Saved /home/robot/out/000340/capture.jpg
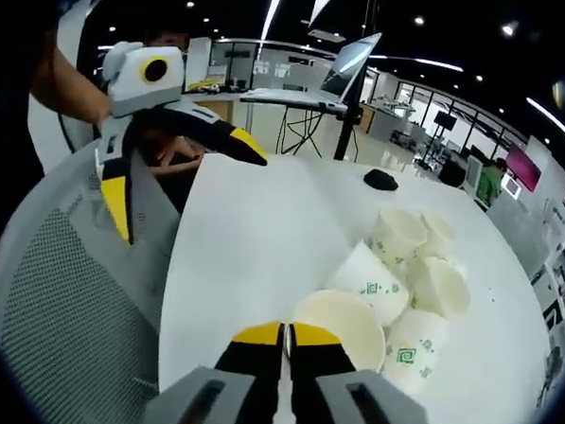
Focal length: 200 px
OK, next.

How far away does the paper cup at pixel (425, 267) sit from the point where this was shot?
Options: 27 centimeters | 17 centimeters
17 centimeters
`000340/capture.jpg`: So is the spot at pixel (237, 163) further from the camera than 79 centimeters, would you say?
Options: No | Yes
No
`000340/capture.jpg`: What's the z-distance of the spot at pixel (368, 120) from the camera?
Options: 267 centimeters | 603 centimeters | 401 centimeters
401 centimeters
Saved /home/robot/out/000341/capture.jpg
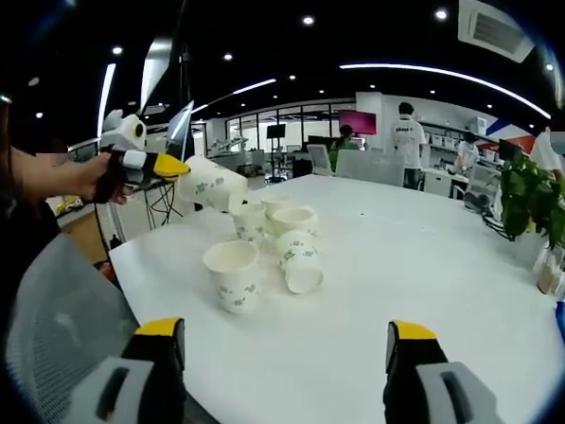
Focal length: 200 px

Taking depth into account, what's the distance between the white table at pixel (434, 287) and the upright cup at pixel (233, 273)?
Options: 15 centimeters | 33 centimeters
33 centimeters
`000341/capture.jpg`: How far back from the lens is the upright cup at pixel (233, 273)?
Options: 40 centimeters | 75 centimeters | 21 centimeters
21 centimeters
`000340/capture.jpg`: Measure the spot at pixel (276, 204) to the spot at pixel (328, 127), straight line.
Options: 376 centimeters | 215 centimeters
376 centimeters
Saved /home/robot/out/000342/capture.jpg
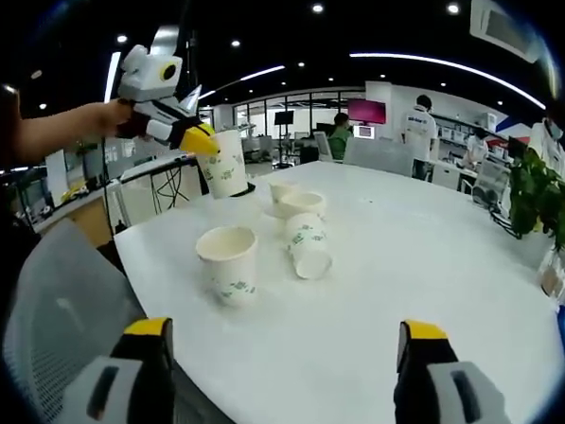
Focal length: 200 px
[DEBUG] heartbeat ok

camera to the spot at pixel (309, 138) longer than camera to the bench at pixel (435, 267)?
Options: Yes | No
Yes
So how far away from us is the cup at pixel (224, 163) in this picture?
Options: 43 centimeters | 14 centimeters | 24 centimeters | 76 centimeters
24 centimeters
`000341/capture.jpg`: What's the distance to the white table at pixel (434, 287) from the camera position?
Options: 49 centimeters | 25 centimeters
25 centimeters
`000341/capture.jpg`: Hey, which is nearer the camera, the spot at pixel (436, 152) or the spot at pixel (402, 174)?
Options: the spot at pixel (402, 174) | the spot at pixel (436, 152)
the spot at pixel (402, 174)
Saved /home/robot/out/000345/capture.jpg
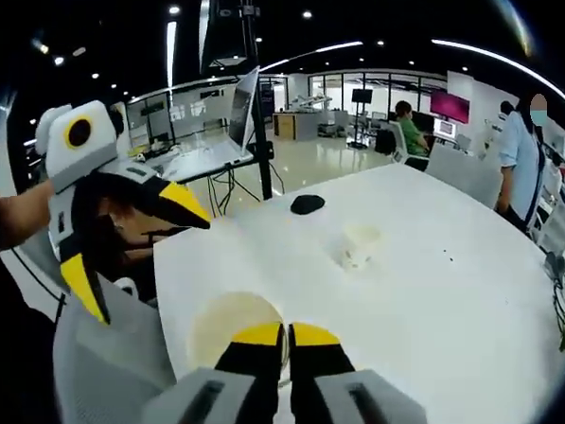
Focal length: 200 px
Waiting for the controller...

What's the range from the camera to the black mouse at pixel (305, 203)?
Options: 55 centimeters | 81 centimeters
55 centimeters
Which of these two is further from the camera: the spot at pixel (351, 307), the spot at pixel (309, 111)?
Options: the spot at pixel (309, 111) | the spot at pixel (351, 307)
the spot at pixel (309, 111)
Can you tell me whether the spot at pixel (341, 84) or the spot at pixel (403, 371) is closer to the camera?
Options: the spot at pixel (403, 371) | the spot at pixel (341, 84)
the spot at pixel (403, 371)
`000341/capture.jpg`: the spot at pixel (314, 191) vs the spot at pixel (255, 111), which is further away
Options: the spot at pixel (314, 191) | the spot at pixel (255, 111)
the spot at pixel (255, 111)
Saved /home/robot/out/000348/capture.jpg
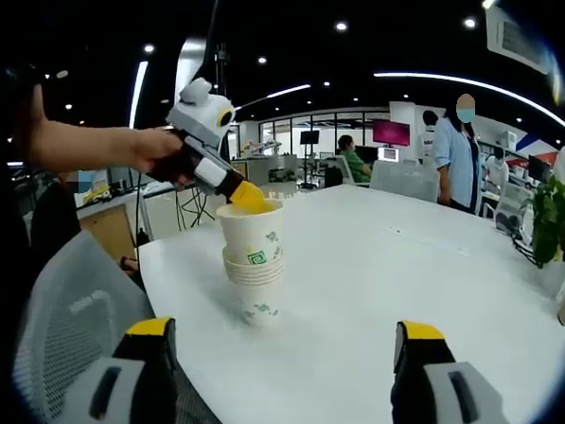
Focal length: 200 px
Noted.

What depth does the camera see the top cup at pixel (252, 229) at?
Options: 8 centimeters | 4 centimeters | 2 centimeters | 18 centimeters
18 centimeters
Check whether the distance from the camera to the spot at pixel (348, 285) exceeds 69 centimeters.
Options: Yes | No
No
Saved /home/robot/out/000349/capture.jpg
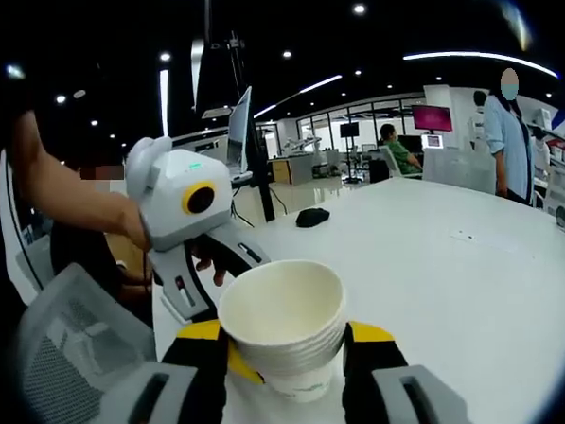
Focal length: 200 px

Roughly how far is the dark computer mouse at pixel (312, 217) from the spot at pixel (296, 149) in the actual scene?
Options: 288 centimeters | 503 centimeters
503 centimeters
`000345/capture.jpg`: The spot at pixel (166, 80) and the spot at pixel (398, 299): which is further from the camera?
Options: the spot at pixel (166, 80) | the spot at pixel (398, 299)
the spot at pixel (166, 80)
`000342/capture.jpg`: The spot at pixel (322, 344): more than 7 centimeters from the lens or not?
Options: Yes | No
Yes
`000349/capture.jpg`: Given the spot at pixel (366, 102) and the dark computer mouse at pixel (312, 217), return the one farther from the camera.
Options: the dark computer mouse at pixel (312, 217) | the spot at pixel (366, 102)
the spot at pixel (366, 102)
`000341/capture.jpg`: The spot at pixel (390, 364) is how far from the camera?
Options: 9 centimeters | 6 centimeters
6 centimeters
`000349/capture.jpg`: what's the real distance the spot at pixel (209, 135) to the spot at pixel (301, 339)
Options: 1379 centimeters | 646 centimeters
646 centimeters
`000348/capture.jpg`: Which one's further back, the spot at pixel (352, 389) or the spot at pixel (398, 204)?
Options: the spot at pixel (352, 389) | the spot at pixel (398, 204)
the spot at pixel (398, 204)
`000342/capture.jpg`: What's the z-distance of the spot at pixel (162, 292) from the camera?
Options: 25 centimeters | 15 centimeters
25 centimeters
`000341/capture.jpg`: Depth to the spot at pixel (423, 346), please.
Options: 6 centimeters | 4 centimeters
6 centimeters
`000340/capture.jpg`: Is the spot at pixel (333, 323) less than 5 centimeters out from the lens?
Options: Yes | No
No
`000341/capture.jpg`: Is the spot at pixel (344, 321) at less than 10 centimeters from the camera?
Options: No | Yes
No
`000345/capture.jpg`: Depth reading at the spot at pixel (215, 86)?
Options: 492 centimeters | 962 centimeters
492 centimeters
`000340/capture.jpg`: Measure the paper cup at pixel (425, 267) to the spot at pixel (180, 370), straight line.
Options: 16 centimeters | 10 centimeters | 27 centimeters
27 centimeters
